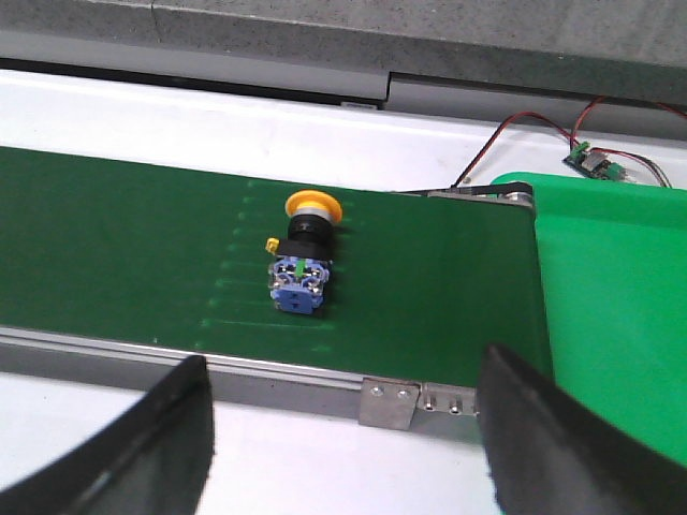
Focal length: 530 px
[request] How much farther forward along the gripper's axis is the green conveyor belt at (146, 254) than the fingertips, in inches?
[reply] Approx. 8.9 inches
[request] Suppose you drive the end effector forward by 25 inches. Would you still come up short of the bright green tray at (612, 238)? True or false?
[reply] False
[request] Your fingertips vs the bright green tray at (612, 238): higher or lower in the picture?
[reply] Lower
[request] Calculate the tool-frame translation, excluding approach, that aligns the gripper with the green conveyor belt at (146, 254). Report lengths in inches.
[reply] 5.2 inches to the left, 2.3 inches down
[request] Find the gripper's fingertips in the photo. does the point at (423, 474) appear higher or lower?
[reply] Lower
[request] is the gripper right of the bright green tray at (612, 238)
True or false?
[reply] False
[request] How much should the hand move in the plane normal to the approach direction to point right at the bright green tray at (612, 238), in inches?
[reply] 9.0 inches to the right, 3.4 inches down
